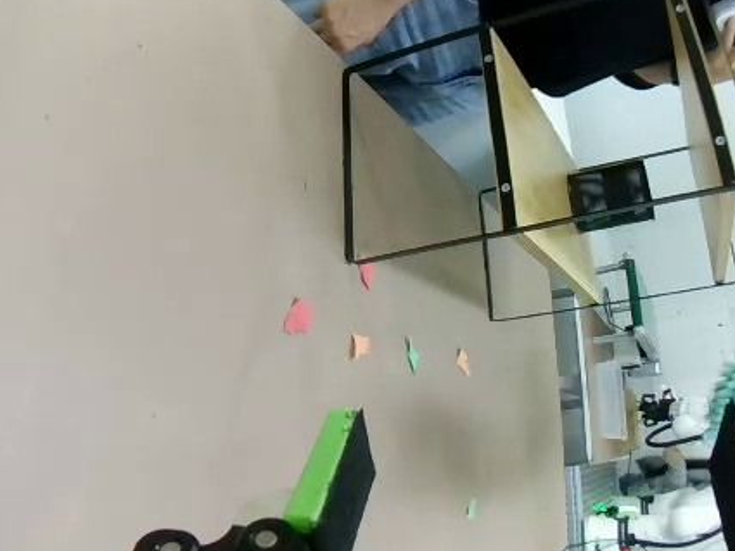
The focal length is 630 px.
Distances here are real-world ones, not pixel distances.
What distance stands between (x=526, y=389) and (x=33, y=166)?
86.9 centimetres

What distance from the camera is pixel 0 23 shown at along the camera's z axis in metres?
0.282

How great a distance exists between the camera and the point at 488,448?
81.6 cm

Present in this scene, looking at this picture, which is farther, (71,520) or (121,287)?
(121,287)

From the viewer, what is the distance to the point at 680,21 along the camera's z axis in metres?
0.467

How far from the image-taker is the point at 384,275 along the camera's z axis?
63.0 cm

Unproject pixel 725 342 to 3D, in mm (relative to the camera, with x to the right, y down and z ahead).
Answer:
(1991, 395, 3089)

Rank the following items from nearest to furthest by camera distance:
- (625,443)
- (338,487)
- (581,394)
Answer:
(338,487) < (581,394) < (625,443)

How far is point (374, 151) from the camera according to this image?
0.654 m

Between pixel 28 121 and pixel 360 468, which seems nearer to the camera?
pixel 360 468

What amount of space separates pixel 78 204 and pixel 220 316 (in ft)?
0.423

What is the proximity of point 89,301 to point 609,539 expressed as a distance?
6.572ft

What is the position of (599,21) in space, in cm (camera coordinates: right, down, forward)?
(29.6, -32.4, 71.7)

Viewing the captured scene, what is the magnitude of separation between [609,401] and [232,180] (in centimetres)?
210.0

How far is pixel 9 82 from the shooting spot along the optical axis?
0.288m

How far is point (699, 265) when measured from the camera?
10.707 ft

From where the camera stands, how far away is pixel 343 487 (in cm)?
12.1

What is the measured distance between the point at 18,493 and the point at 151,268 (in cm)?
15.8

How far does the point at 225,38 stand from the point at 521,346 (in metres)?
0.741

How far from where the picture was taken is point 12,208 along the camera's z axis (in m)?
0.285

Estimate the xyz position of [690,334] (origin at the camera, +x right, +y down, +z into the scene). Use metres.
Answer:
(1.827, 0.349, 3.216)

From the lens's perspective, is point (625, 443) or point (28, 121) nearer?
point (28, 121)

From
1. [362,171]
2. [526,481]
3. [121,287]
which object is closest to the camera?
[121,287]
